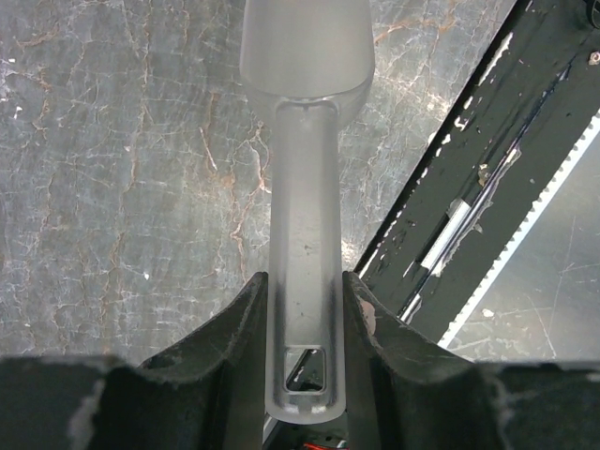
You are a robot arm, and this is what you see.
> Depth reading at the frosted plastic scoop at (307, 187)?
[1] 25.7 inches [2] 55.0 inches [3] 5.6 inches [4] 12.1 inches
[3] 5.6 inches
> Verify: the spot at pixel (324, 103) has smaller depth from the camera than the spot at pixel (447, 217).
[1] No [2] Yes
[2] Yes
> Work out whether the spot at pixel (348, 250) or the spot at pixel (300, 277) is the more distant one.
[1] the spot at pixel (300, 277) [2] the spot at pixel (348, 250)
[2] the spot at pixel (348, 250)
> what depth is the spot at pixel (219, 97) at
[1] 12.0 inches [2] 20.8 inches [3] 6.9 inches [4] 4.0 inches
[1] 12.0 inches
> depth from camera for the spot at pixel (383, 83)
[1] 12.5 inches [2] 6.3 inches
[1] 12.5 inches
> Give me the depth of the spot at pixel (433, 172).
[1] 13.7 inches [2] 6.6 inches [3] 28.4 inches
[1] 13.7 inches
